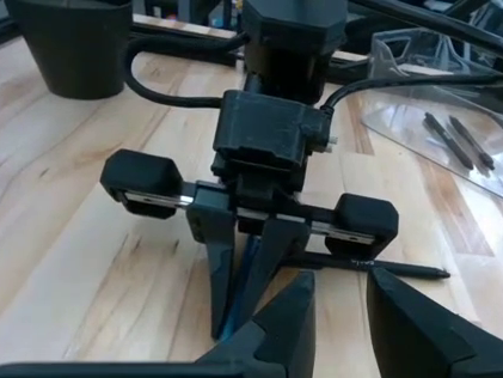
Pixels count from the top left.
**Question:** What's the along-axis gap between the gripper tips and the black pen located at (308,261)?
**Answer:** The black pen located at (308,261) is 16.8 centimetres ahead.

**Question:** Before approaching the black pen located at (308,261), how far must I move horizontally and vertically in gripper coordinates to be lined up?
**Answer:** The sideways and vertical offset from the gripper's axis to the black pen located at (308,261) is 0.7 centimetres left and 7.5 centimetres down.

